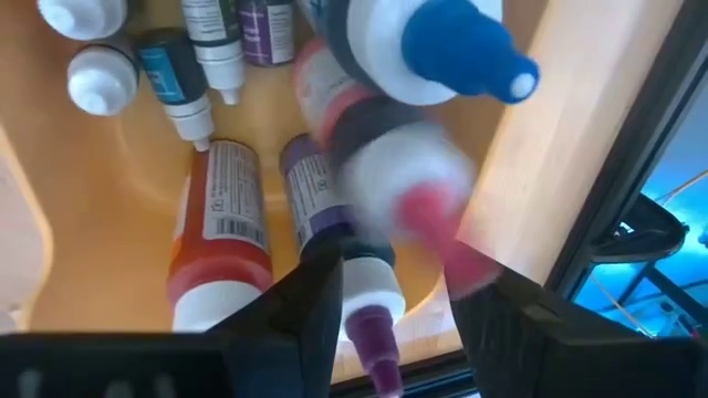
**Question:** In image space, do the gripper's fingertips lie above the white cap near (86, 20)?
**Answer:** No.

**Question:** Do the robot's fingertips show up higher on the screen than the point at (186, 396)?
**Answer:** Yes.

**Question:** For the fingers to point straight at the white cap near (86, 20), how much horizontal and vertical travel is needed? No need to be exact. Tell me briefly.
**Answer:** 3 in left and 3 in up, roughly.

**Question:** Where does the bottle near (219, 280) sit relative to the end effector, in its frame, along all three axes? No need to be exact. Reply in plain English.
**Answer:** 2 in left, 0 in down and 0 in back from the fingertips.

